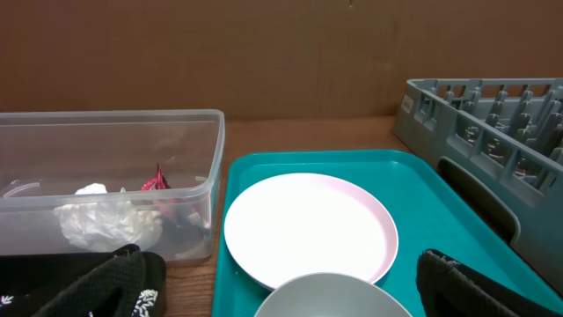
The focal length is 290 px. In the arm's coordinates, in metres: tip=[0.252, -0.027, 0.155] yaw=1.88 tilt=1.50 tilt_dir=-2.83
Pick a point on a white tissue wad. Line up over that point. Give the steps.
White tissue wad: at (102, 225)
Spot straight below the gripper: below the image
Offset right in the image ~ -0.151 m
Offset up in the image ~ 0.116 m
Image right, in the arm's axes = (cos(yaw), sin(yaw)) = (cos(1.88), sin(1.88)) = (-0.304, 0.953)
Image up, in the arm's axes = (-sin(yaw), cos(yaw)) = (-0.953, -0.304)
Move = offset right * image right + offset up * image up = -0.151 * (-0.304, 0.953) + 0.116 * (-0.953, -0.304) = (-0.065, -0.179) m
Goal = tip + move = (0.252, -0.027) + (-0.065, -0.179) = (0.187, -0.206) m
Distance to move = sqrt((-0.065)**2 + (-0.179)**2) = 0.190 m
Already lined up (within 0.02 m)? 0.190 >= 0.02, so no
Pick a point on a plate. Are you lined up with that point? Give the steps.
Plate: at (310, 225)
Spot straight below the gripper: below the image
Offset right in the image ~ 0.037 m
Offset up in the image ~ 0.182 m
Image right, in the arm's axes = (cos(yaw), sin(yaw)) = (cos(1.88), sin(1.88)) = (-0.304, 0.953)
Image up, in the arm's axes = (-sin(yaw), cos(yaw)) = (-0.953, -0.304)
Move = offset right * image right + offset up * image up = 0.037 * (-0.304, 0.953) + 0.182 * (-0.953, -0.304) = (-0.185, -0.020) m
Goal = tip + move = (0.252, -0.027) + (-0.185, -0.020) = (0.067, -0.047) m
Distance to move = sqrt((-0.185)**2 + (-0.020)**2) = 0.186 m
Lined up (within 0.02 m)? 0.186 >= 0.02, so no
